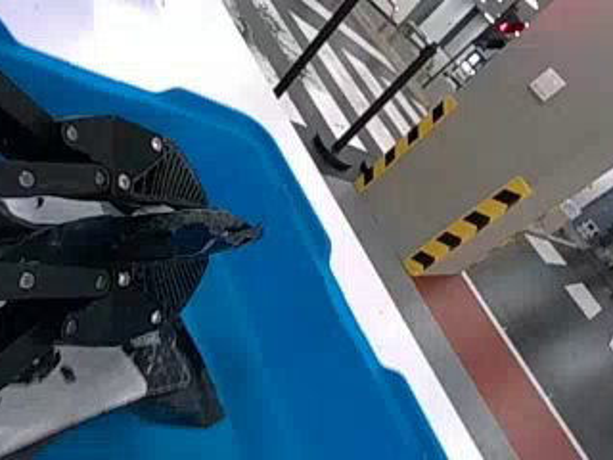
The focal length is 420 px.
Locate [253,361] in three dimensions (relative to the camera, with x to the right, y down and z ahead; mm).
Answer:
(-33, 83, 266)

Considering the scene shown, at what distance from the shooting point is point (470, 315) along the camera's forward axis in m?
2.718

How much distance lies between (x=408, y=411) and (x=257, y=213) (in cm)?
16.0

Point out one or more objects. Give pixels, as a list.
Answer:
- packet [117,234]

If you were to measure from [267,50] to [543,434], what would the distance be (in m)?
3.190

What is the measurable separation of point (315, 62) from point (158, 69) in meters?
3.918

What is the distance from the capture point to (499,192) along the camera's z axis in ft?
6.765

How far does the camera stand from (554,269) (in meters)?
6.123

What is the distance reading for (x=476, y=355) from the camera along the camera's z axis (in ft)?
7.812

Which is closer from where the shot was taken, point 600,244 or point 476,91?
point 476,91

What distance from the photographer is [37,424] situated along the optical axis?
0.548ft

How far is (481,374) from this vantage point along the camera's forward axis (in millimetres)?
2270

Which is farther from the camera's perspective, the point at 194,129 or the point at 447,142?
the point at 447,142

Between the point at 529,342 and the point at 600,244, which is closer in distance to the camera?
the point at 529,342

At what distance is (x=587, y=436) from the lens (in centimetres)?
272.9

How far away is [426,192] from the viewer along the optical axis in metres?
2.340

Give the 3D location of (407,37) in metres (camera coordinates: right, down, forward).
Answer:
(2.302, -4.406, 9.310)

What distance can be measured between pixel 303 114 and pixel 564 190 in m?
1.725
